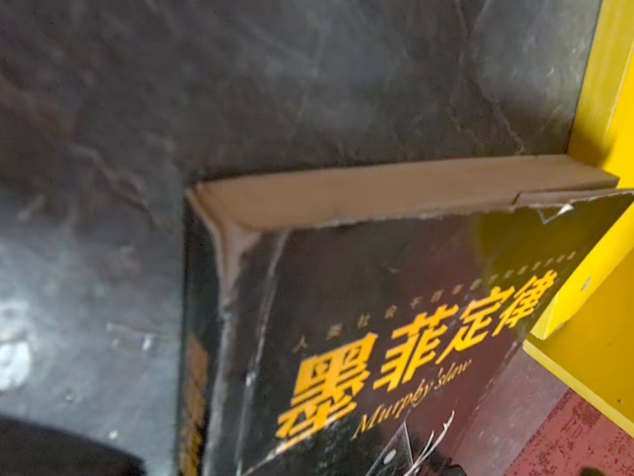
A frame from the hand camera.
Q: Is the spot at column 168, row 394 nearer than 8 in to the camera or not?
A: yes
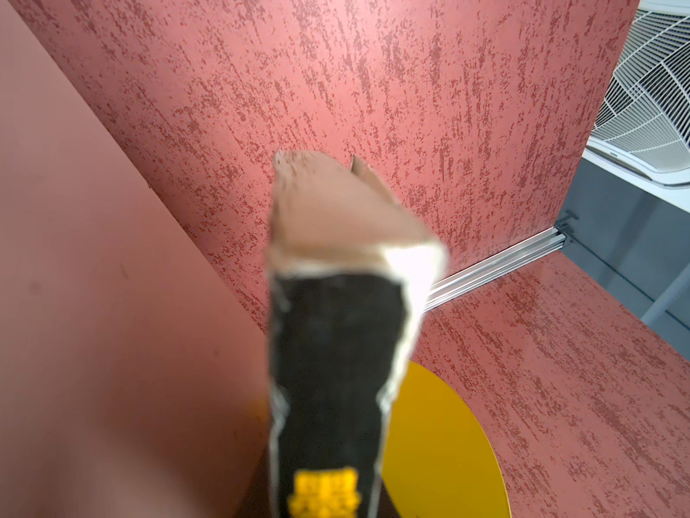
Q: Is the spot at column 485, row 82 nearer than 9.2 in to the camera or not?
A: no
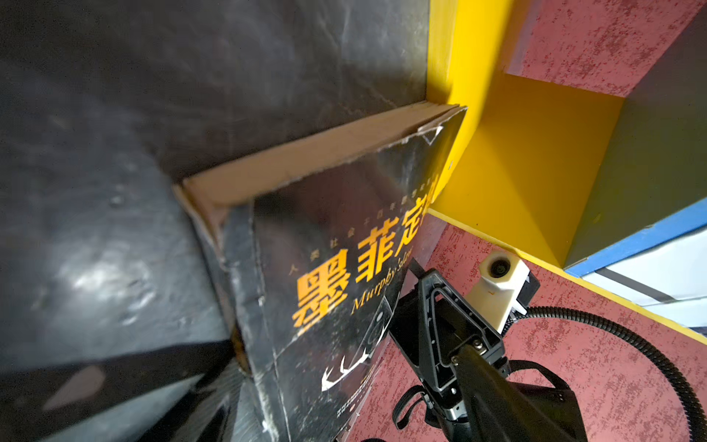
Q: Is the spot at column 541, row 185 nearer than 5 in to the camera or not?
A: no
